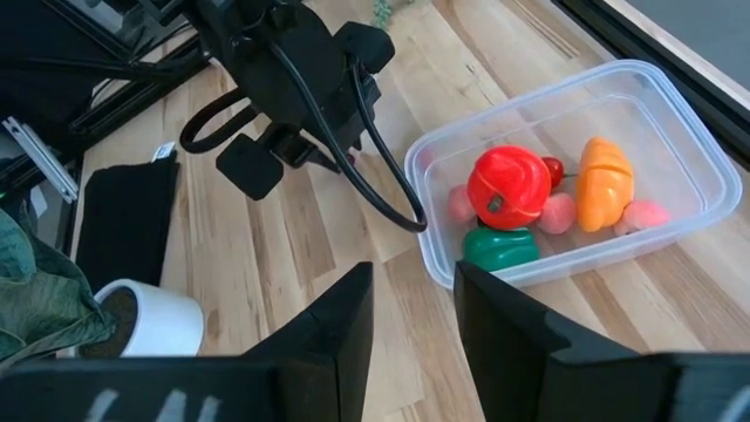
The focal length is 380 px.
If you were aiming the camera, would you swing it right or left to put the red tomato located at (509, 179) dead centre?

Right.

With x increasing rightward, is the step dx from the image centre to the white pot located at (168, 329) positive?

No.

